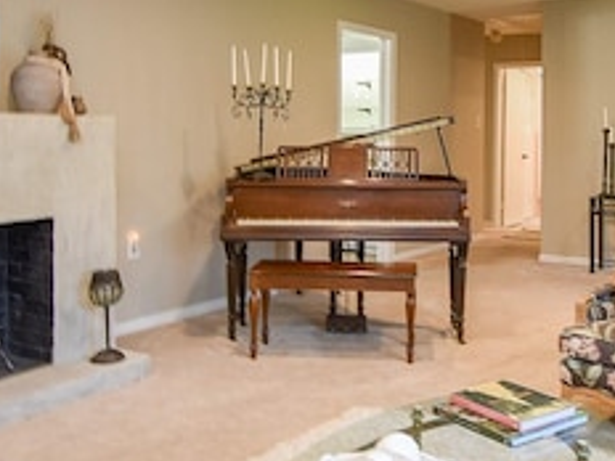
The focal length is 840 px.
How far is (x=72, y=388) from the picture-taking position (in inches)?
153

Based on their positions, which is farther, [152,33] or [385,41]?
[385,41]

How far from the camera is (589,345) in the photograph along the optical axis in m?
3.05

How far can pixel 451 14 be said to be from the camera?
814 centimetres

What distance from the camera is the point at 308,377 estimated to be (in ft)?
13.4

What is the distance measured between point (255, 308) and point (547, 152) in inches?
158

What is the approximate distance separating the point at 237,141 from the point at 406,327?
1.93 m

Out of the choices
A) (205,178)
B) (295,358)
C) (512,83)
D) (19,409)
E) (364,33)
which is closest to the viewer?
(19,409)

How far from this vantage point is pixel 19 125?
3.97 m

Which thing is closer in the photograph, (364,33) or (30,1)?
(30,1)

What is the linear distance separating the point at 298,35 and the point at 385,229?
7.27 feet

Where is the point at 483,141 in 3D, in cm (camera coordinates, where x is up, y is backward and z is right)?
(99, -906, 198)

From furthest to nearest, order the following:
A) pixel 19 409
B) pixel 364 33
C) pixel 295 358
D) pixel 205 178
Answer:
pixel 364 33, pixel 205 178, pixel 295 358, pixel 19 409

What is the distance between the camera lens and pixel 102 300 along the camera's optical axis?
419cm

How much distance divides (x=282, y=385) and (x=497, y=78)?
6.41 m

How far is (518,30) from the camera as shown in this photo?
9.30m

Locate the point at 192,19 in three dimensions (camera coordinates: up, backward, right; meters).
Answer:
(1.34, -5.34, -0.70)

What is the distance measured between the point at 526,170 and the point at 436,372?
6.48 metres

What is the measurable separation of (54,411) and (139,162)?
1797 millimetres

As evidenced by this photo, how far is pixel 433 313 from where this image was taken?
5.39 meters

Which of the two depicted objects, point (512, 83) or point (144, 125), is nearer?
point (144, 125)

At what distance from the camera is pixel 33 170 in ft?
13.2

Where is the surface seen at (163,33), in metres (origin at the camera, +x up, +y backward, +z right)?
(1.21, -5.16, -0.85)
